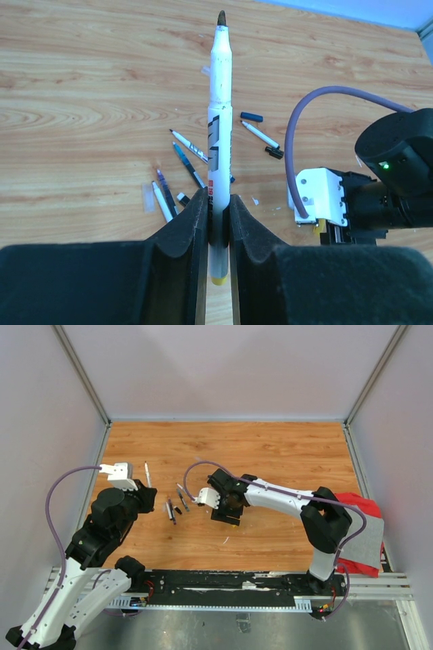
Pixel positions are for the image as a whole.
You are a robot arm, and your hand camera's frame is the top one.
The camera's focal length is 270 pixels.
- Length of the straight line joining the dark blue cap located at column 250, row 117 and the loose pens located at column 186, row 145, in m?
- I get 0.135 m.
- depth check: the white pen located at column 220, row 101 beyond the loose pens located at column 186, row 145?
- No
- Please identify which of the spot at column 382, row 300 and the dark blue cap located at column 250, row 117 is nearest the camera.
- That's the spot at column 382, row 300.
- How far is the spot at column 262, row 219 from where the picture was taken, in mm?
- Close to 431 mm.
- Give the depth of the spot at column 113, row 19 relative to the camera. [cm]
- Roughly 48.4 cm.
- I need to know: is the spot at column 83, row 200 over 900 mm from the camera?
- No
